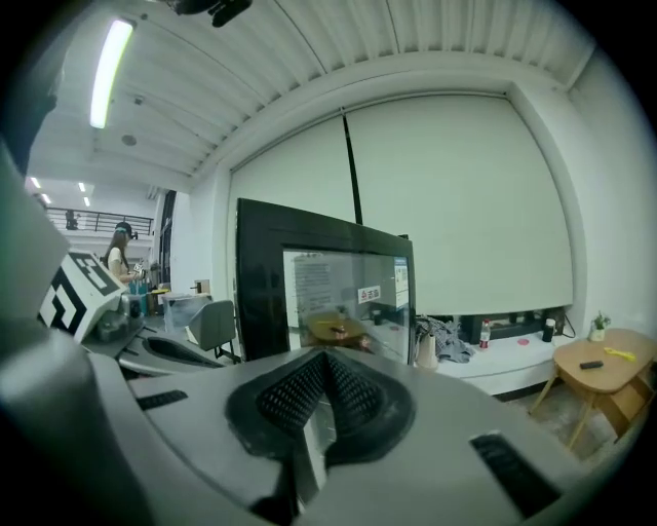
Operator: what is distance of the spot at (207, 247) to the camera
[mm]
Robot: Roughly 1783 mm from the viewpoint.
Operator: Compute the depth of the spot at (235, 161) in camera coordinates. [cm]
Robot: It's roughly 171.3 cm from the lens.
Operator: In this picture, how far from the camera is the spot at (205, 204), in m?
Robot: Around 1.834 m.
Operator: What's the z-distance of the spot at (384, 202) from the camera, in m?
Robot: The camera is 1.059 m from the spot at (384, 202).
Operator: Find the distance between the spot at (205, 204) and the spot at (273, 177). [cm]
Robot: Straight line: 122.9 cm.
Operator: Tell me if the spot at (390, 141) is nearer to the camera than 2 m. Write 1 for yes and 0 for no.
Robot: 1
